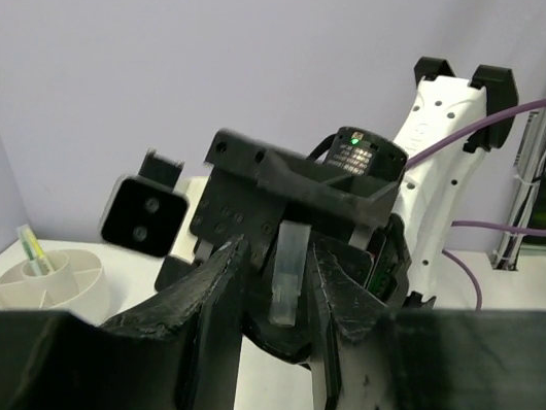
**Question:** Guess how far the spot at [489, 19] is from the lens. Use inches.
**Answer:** 23.6 in

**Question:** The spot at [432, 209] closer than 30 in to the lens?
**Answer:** Yes

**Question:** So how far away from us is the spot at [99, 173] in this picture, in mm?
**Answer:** 830 mm

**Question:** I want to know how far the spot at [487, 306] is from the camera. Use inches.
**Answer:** 26.8 in

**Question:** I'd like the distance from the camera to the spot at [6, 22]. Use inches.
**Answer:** 27.9 in

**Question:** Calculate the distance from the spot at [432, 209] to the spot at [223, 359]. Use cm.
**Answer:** 40.4 cm

